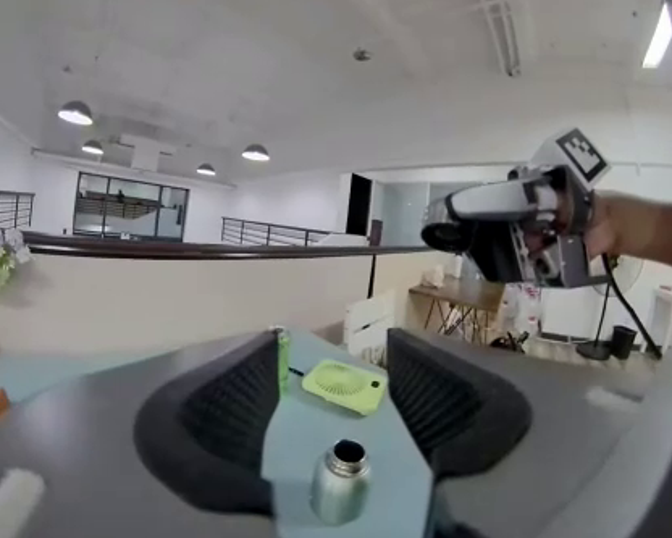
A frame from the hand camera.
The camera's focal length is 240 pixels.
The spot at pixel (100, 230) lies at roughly 13.7 feet from the camera.
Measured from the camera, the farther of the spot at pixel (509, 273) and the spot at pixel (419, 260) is the spot at pixel (419, 260).
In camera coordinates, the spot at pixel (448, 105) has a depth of 9.3 feet.
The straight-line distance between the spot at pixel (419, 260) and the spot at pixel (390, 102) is 9.8 feet.
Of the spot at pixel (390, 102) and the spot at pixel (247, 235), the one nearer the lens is the spot at pixel (390, 102).
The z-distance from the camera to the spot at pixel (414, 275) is 5.6 feet.
